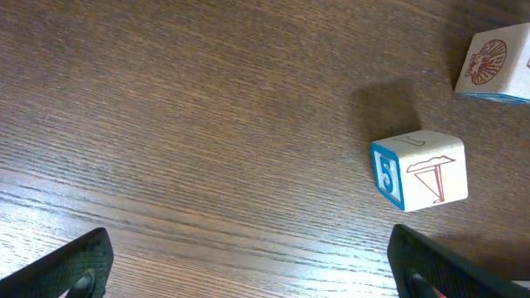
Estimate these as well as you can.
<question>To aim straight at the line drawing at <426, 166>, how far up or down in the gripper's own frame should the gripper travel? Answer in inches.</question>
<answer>In the wrist view, the vertical jog that puts the tool tip in line with the line drawing at <426, 166> is 0.2 inches up.</answer>
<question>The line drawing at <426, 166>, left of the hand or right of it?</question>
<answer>To bring the tool in line with the line drawing at <426, 166>, nudge it right.</answer>
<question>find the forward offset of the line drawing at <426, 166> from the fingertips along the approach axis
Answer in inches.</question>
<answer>Projected onto the approach axis, the distance from the fingertips to the line drawing at <426, 166> comes to 1.6 inches.</answer>
